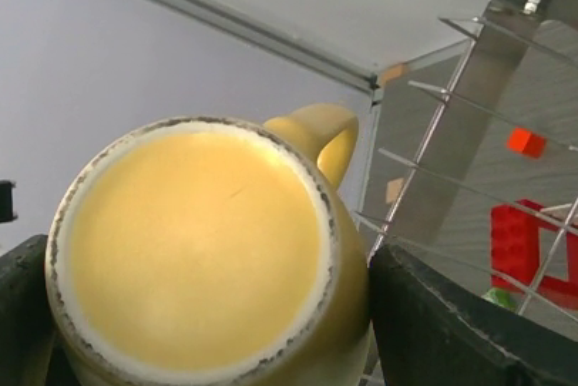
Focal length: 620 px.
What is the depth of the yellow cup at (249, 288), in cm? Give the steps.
Actual size ≈ 6.0 cm
Opposite edges: (50, 302), (364, 281)
Size in pixels = √((364 − 50)² + (302 − 281)²) = 315 px
Distance from the camera = focal length × actual size ÷ size in pixels = 620 × 6.0 ÷ 315 = 11.8 cm
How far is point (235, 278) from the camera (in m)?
0.113
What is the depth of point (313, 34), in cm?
93.5
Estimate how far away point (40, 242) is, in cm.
13.8
